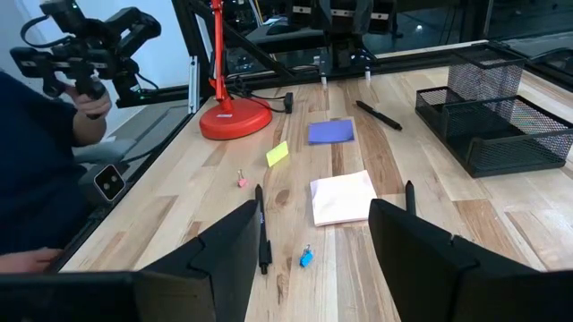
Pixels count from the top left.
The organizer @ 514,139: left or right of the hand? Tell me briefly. Right!
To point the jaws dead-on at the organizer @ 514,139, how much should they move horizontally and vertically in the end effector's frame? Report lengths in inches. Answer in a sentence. It's 9.6 inches right and 1.5 inches down in the gripper's frame.
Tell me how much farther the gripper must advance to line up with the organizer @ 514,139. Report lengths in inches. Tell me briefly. Roughly 8.9 inches.
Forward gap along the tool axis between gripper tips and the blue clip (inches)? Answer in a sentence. The blue clip is 5.6 inches ahead.
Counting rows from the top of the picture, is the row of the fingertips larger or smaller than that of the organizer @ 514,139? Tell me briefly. The row number is larger for the fingertips.
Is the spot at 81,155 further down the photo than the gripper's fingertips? No.
